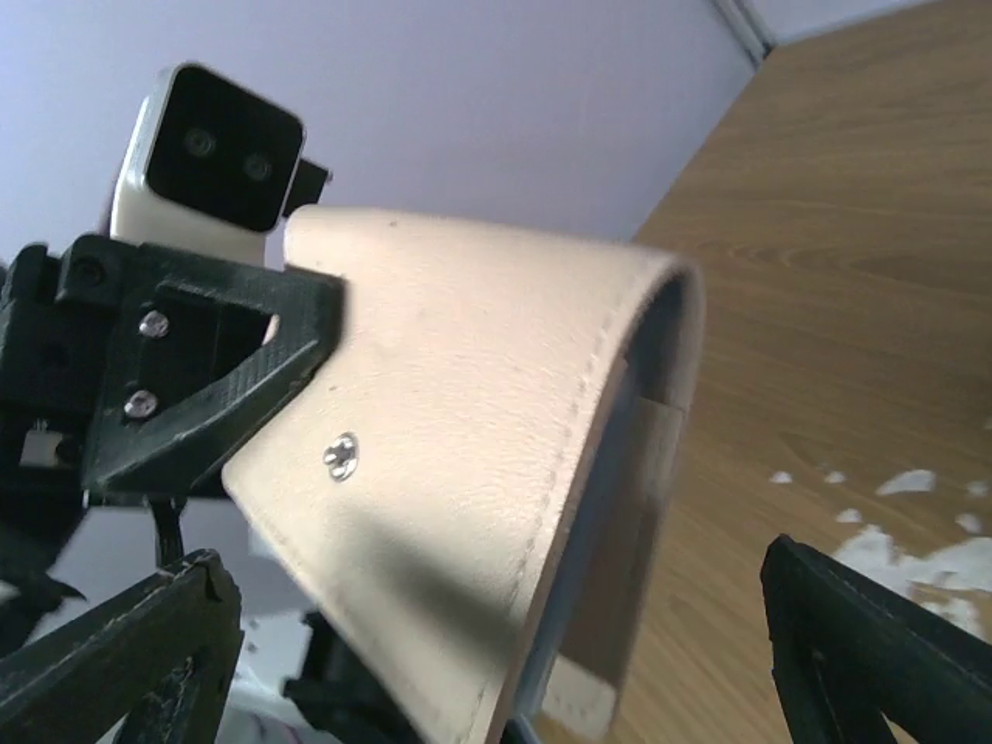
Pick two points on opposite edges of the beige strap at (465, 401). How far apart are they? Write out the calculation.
True span ≈ 7.4 cm
Opposite edges: (395, 697), (506, 228)
Span in the image = √((506 - 395)² + (697 - 228)²) = 482 px
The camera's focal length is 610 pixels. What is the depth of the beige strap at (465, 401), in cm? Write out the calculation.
Distance from the camera = focal length × true span / span in the image = 610 × 7.4 / 482 = 9.4 cm
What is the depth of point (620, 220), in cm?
74.9
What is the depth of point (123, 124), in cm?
53.4
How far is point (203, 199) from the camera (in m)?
0.185
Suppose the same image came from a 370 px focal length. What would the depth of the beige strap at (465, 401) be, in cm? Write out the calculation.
Distance from the camera = focal length × true span / span in the image = 370 × 7.4 / 482 = 5.7 cm
